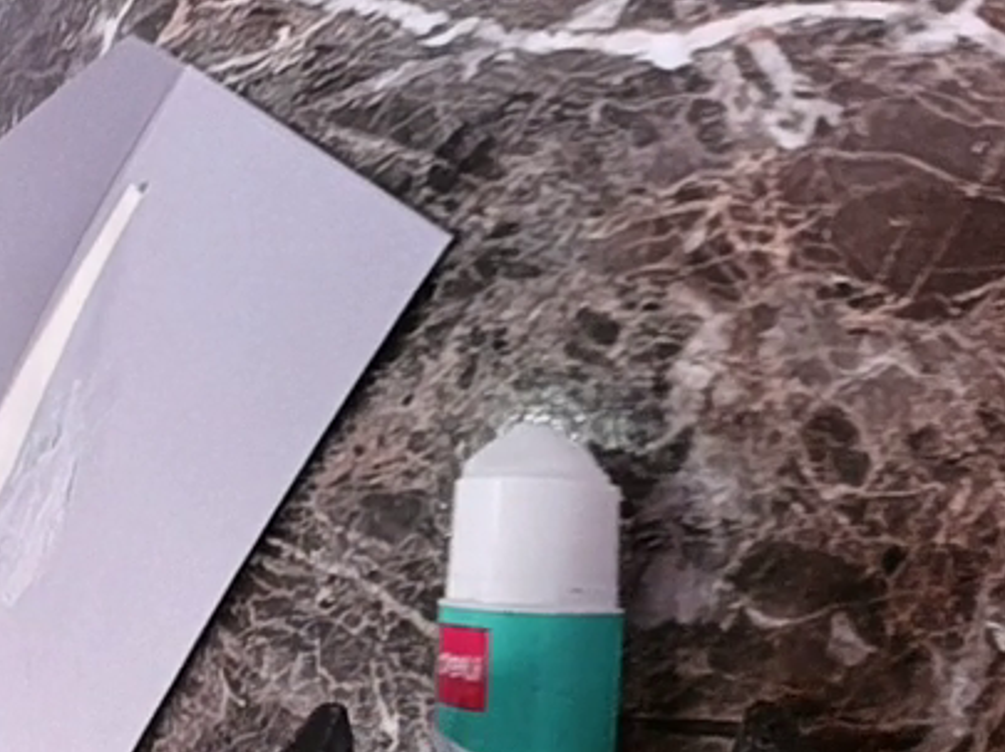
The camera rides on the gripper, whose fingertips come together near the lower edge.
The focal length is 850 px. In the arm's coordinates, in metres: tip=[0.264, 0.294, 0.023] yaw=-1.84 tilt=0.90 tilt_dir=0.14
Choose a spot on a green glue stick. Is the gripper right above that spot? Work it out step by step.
Green glue stick: at (532, 621)
Where the gripper would land: (543, 743)
Gap right in the image ≈ 0.002 m
Gap up in the image ≈ 0.015 m
Image right, in the arm's axes = (cos(yaw), sin(yaw)) = (cos(-1.84), sin(-1.84)) = (-0.266, -0.964)
Image up, in the arm's axes = (-sin(yaw), cos(yaw)) = (0.964, -0.266)
Move = gap right · image right + gap up · image up = 0.002 · (-0.266, -0.964) + 0.015 · (0.964, -0.266) = (0.014, -0.006) m
New position = tip + move = (0.264, 0.294) + (0.014, -0.006) = (0.278, 0.288) m
Length of the move = √(0.014² + (-0.006)²) = 0.015 m
Lined up (within 0.02 m)? 0.015 < 0.02, so yes
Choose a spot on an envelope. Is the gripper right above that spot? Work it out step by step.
Envelope: at (98, 358)
Where the gripper would land: (543, 743)
Gap right in the image ≈ -0.122 m
Gap up in the image ≈ 0.069 m
Image right, in the arm's axes = (cos(yaw), sin(yaw)) = (cos(-1.84), sin(-1.84)) = (-0.266, -0.964)
Image up, in the arm's axes = (-sin(yaw), cos(yaw)) = (0.964, -0.266)
Move = gap right · image right + gap up · image up = -0.122 · (-0.266, -0.964) + 0.069 · (0.964, -0.266) = (0.099, 0.099) m
New position = tip + move = (0.264, 0.294) + (0.099, 0.099) = (0.363, 0.393) m
Length of the move = √(0.099² + 0.099²) = 0.140 m
Lined up (within 0.02 m)? 0.140 ≥ 0.02, so no
